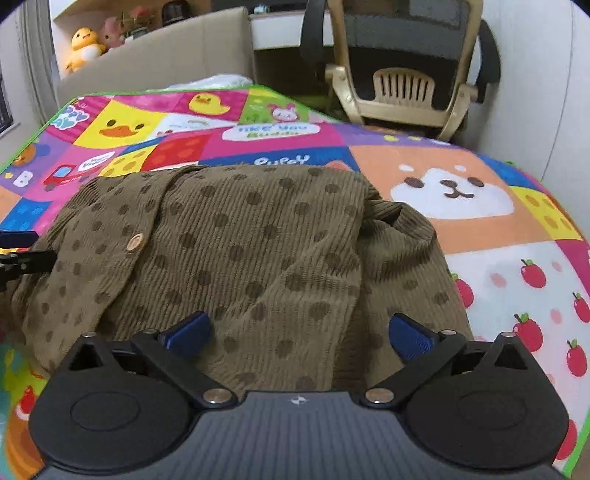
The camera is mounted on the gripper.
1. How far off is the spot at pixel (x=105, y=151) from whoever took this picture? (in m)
Roughly 0.442 m.
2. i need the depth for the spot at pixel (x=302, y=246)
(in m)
Depth: 0.154 m.
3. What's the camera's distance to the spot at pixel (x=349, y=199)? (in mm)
It's roughly 164 mm from the lens.
